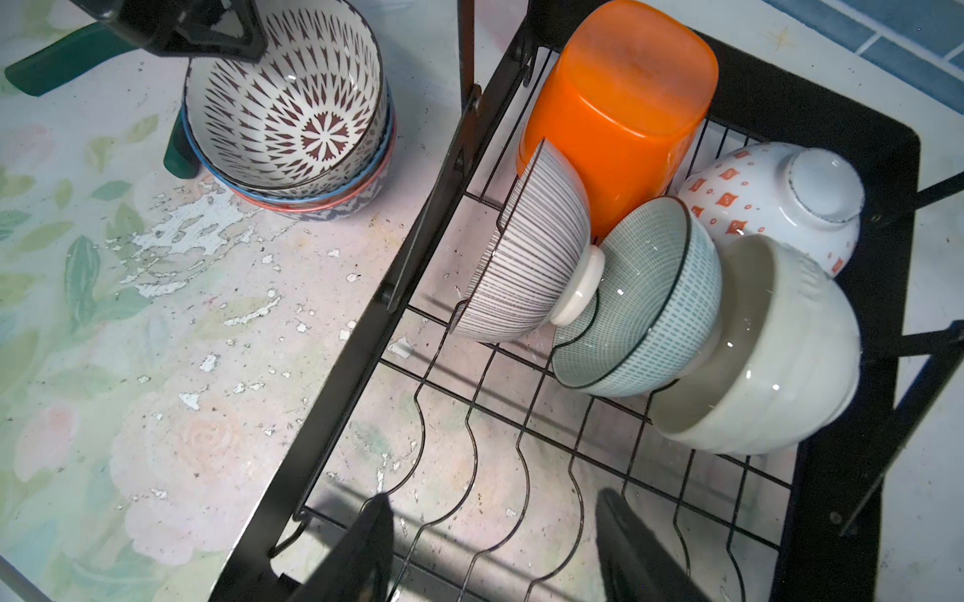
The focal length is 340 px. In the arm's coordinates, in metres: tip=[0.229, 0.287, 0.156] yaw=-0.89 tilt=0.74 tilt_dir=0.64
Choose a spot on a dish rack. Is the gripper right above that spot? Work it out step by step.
Dish rack: at (506, 446)
Spot straight below the gripper: (479, 454)
Error right in the picture ≈ 0.018 m
Error up in the picture ≈ 0.005 m
Picture right, in the arm's axes = (cos(yaw), sin(yaw)) = (cos(-0.89), sin(-0.89)) = (0.629, -0.777)
Picture up, in the arm's axes = (-sin(yaw), cos(yaw)) = (0.777, 0.629)
Move = error right × picture right + error up × picture up = 0.018 × (0.629, -0.777) + 0.005 × (0.777, 0.629) = (0.015, -0.011) m
Target = tip + move = (0.229, 0.287) + (0.015, -0.011) = (0.244, 0.276) m
Distance to move = √(0.015² + (-0.011)²) = 0.019 m
Lined up (within 0.02 m)? 0.019 < 0.02, so yes
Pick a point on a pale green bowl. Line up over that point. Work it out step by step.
Pale green bowl: at (657, 327)
Spot straight below the gripper: (479, 454)
Error right in the picture ≈ 0.073 m
Error up in the picture ≈ 0.057 m
Picture right, in the arm's axes = (cos(yaw), sin(yaw)) = (cos(-0.89), sin(-0.89)) = (0.629, -0.777)
Picture up, in the arm's axes = (-sin(yaw), cos(yaw)) = (0.777, 0.629)
Move = error right × picture right + error up × picture up = 0.073 × (0.629, -0.777) + 0.057 × (0.777, 0.629) = (0.090, -0.021) m
Target = tip + move = (0.229, 0.287) + (0.090, -0.021) = (0.319, 0.266) m
Distance to move = √(0.090² + (-0.021)²) = 0.092 m
Lined up already (within 0.02 m)? 0.092 ≥ 0.02, so no
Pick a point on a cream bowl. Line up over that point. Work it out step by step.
Cream bowl: at (774, 383)
Spot straight below the gripper: (479, 454)
Error right in the picture ≈ 0.121 m
Error up in the picture ≈ 0.035 m
Picture right, in the arm's axes = (cos(yaw), sin(yaw)) = (cos(-0.89), sin(-0.89)) = (0.629, -0.777)
Picture up, in the arm's axes = (-sin(yaw), cos(yaw)) = (0.777, 0.629)
Move = error right × picture right + error up × picture up = 0.121 × (0.629, -0.777) + 0.035 × (0.777, 0.629) = (0.103, -0.072) m
Target = tip + move = (0.229, 0.287) + (0.103, -0.072) = (0.332, 0.215) m
Distance to move = √(0.103² + (-0.072)²) = 0.126 m
Lined up already (within 0.02 m)? 0.126 ≥ 0.02, so no
